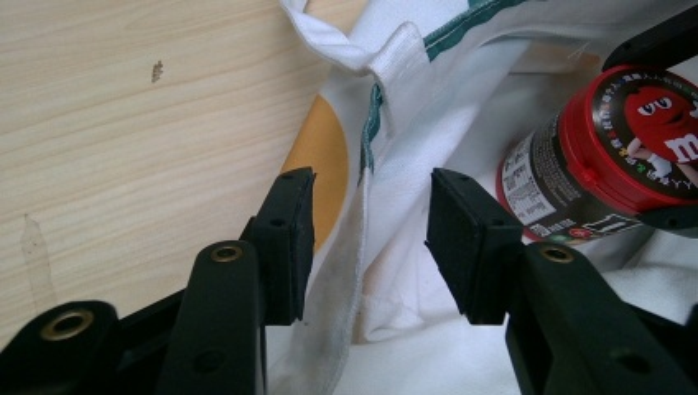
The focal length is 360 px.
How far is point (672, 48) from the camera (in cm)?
14.4
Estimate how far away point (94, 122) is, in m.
0.198
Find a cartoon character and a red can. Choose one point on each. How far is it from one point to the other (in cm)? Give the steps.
Cartoon character: at (660, 111), depth ≈ 14.0 cm
Red can: at (601, 168), depth ≈ 13.6 cm
Difference across the image ≈ 3.5 cm
Depth difference = 14.0 − 13.6 = 0.4 cm
Straight-line distance = √(difference across the image² + depth difference²) = √(3.5² + 0.4²) = 3.5 cm
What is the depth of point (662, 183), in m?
0.131
